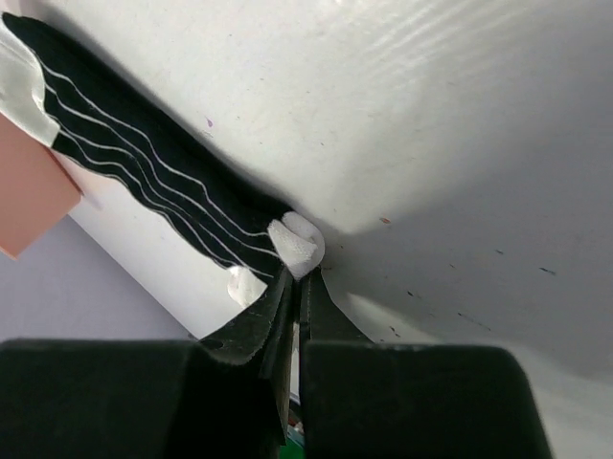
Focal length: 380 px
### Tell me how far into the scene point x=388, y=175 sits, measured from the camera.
Somewhere near 9.0 centimeters.

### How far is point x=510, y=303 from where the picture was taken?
Around 9.4 centimeters.

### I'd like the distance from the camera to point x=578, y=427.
Looks like 11.3 centimeters.

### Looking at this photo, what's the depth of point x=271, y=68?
Roughly 8.9 centimeters.

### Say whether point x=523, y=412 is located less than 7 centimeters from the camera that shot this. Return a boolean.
true

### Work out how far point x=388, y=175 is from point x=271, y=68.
My estimate is 3.8 centimeters.

